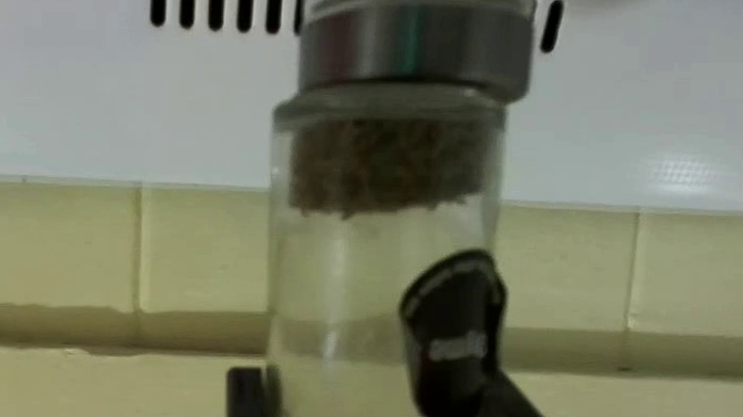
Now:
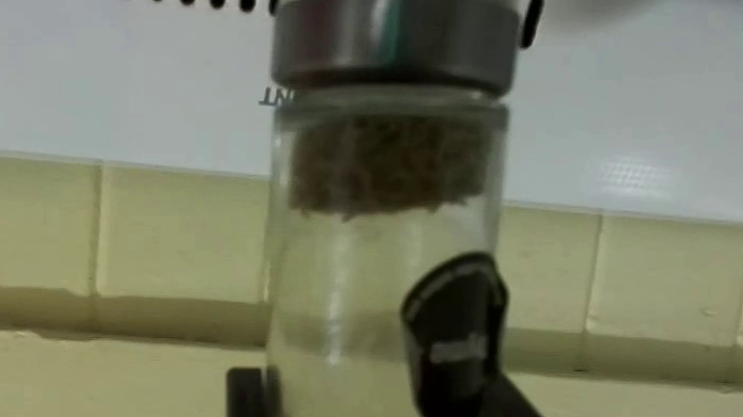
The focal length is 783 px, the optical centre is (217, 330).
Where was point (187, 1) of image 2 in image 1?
[215, 27]
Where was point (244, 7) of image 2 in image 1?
[270, 30]
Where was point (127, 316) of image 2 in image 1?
[170, 331]
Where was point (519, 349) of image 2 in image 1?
[559, 349]
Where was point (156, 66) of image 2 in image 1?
[188, 90]
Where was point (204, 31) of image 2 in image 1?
[226, 55]
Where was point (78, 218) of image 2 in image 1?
[120, 238]
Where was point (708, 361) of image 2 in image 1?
out of view
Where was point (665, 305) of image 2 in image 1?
[709, 301]
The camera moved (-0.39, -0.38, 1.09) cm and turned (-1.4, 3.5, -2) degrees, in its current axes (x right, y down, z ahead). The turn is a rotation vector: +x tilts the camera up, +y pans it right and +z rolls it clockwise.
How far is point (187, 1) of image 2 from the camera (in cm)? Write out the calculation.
Same point in image 1: (215, 27)
Lens distortion: small
With the camera's turn undone = (215, 27) rotated by (1.4, -3.5, 2) degrees = (178, 4)
Parallax in x = 178 − 187 = -9 px, too small to triangulate
Depth ≈ 28.7 cm
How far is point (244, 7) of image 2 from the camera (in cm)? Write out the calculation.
Same point in image 1: (270, 30)
Lens distortion: small
With the camera's turn undone = (270, 30) rotated by (1.4, -3.5, 2) degrees = (233, 10)
Parallax in x = 233 − 244 = -11 px
Pixels from centre = 233 − 217 = 16 px
Depth = (focal length × move right − pixels from centre × move ahead) ÷ parallax = (783 × (-0.39) − 16 × 1.09) ÷ (-11) = (-305.37 − 17.44) ÷ (-11) = -322.81 ÷ (-11) = 29.3 cm
